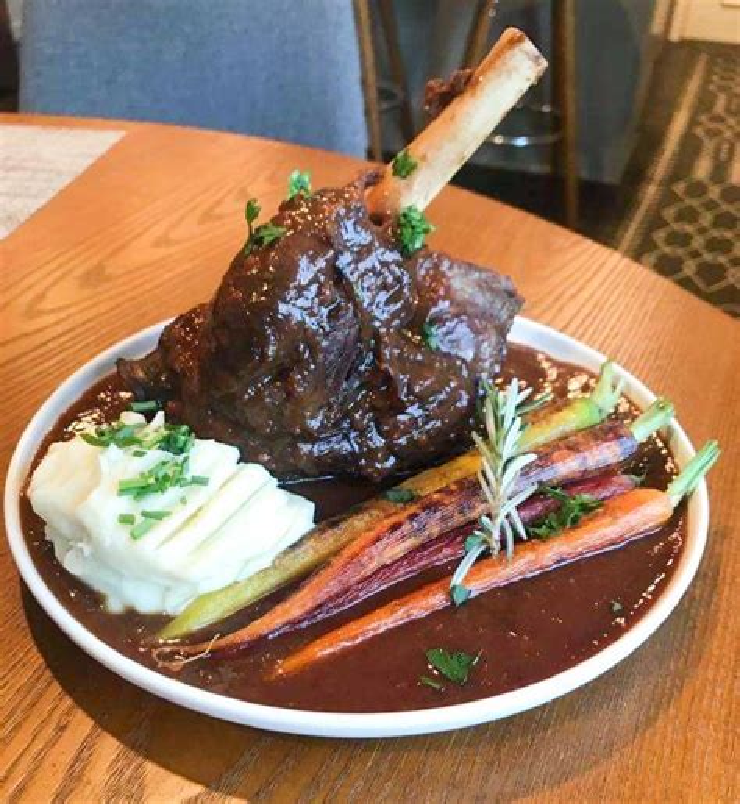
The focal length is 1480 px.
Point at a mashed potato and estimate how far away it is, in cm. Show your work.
Location: (166, 519)
Edge pixels: (32, 503), (309, 528)
Size in pixels = √((309 − 32)² + (528 − 503)²) = 278 px
Actual size ≈ 8.9 cm
Depth = focal length × actual size / size in pixels = 1480 × 8.9 / 278 = 47.4 cm
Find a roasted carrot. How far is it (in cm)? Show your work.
Location: (433, 522)
Edge pixels: (161, 653), (667, 405)
Size in pixels = √((667 − 161)² + (653 − 405)²) = 564 px
Actual size ≈ 19.0 cm
Depth = focal length × actual size / size in pixels = 1480 × 19.0 / 564 = 49.9 cm
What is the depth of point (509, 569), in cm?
48.3
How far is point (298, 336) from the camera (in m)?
0.495
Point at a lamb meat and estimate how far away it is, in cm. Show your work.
Location: (334, 345)
Edge pixels: (122, 377), (512, 317)
Size in pixels = √((512 − 122)² + (377 − 317)²) = 395 px
Actual size ≈ 13.7 cm
Depth = focal length × actual size / size in pixels = 1480 × 13.7 / 395 = 51.3 cm
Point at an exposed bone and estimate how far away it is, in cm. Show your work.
Location: (461, 125)
Edge pixels: (381, 216), (533, 44)
Size in pixels = √((533 − 381)² + (216 − 44)²) = 230 px
Actual size ≈ 8.0 cm
Depth = focal length × actual size / size in pixels = 1480 × 8.0 / 230 = 51.5 cm
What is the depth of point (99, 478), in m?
0.477
